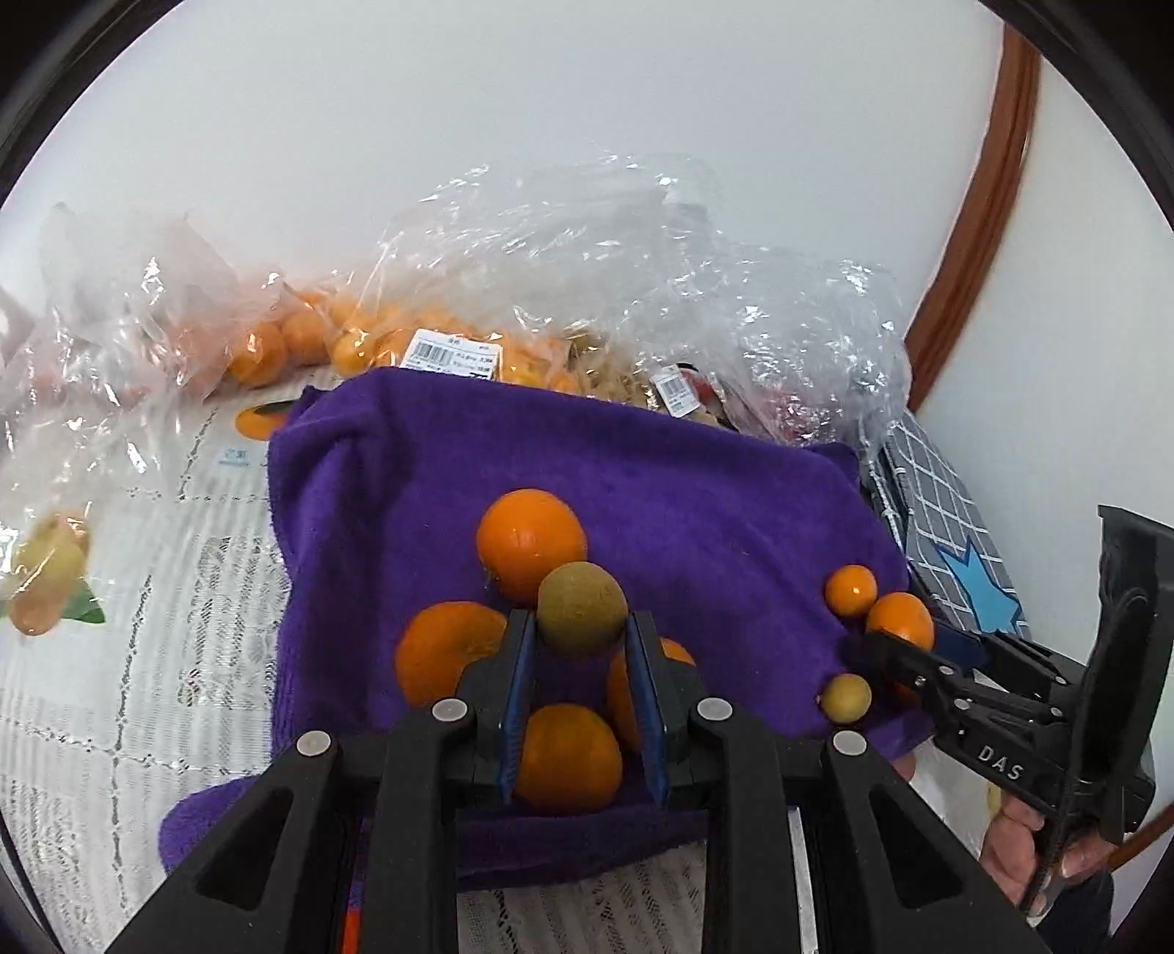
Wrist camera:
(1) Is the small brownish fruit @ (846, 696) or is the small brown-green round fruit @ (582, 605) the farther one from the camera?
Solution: The small brownish fruit
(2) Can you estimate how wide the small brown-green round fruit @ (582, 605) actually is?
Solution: ~24 mm
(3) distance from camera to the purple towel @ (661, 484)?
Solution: ~263 mm
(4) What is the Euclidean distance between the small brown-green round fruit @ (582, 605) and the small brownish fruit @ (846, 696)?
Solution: ~142 mm
